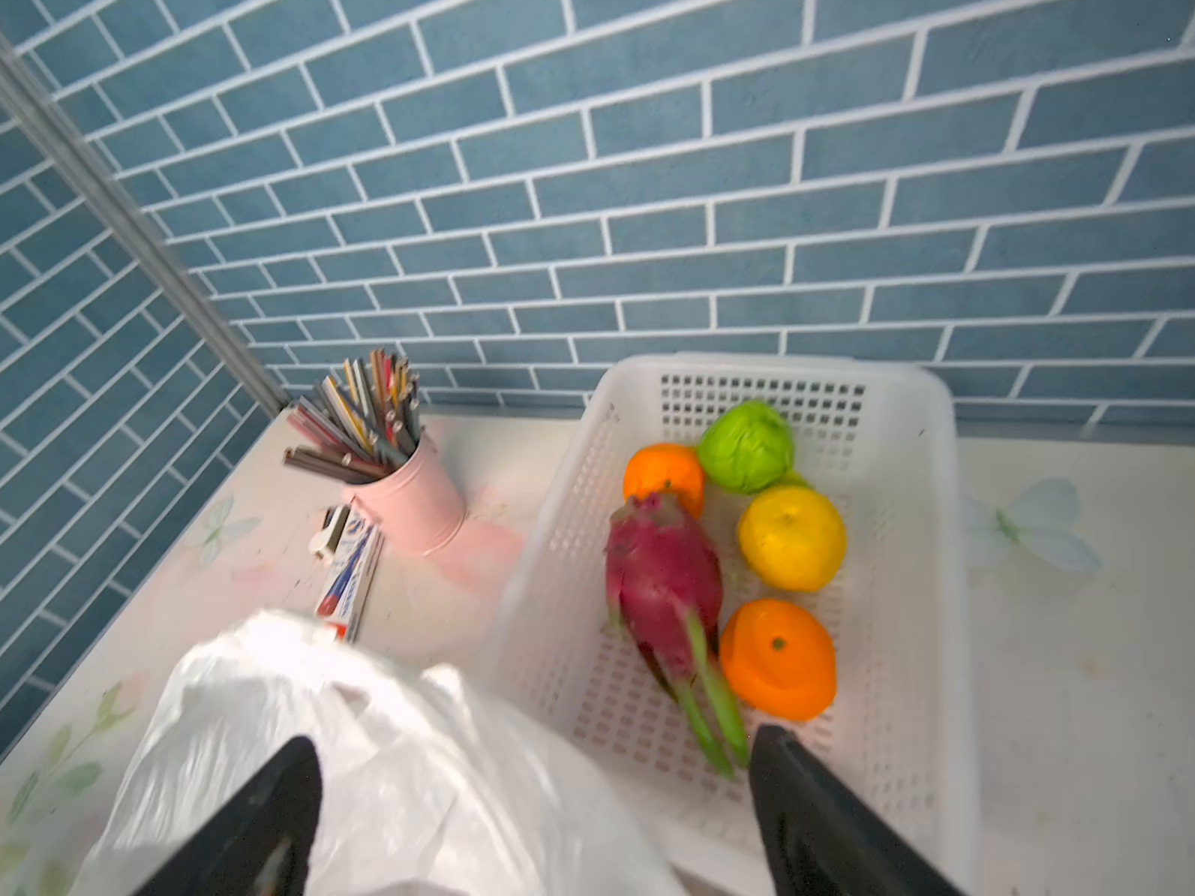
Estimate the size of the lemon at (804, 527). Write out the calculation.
Actual span: about 7.1 cm
Opposite edges: (758, 574), (830, 502)
Apparent span = sqrt((830 - 758)^2 + (574 - 502)^2) = 102 px
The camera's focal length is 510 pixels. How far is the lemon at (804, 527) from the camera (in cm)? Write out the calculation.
Depth = focal length * actual span / apparent span = 510 * 7.1 / 102 = 35.5 cm
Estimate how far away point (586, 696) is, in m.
0.407
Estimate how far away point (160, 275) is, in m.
0.695
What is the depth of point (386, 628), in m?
0.504
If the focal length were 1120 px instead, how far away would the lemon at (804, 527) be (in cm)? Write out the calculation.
Depth = focal length * actual span / apparent span = 1120 * 7.1 / 102 = 78.0 cm
